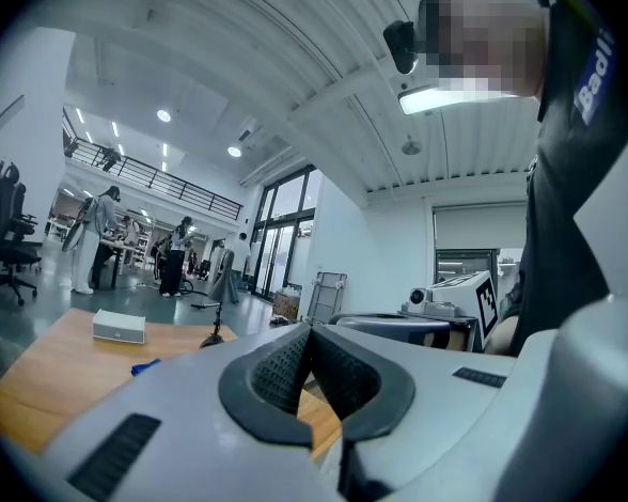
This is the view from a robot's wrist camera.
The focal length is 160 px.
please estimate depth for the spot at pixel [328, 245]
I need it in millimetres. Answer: 3154 millimetres.
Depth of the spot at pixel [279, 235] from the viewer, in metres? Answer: 4.624 metres.
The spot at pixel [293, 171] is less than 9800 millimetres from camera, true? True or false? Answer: True.
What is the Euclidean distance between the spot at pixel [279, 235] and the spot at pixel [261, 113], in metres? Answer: 3.551 metres.
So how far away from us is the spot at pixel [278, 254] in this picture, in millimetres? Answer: 4485 millimetres.
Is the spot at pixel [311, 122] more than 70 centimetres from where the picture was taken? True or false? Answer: True.
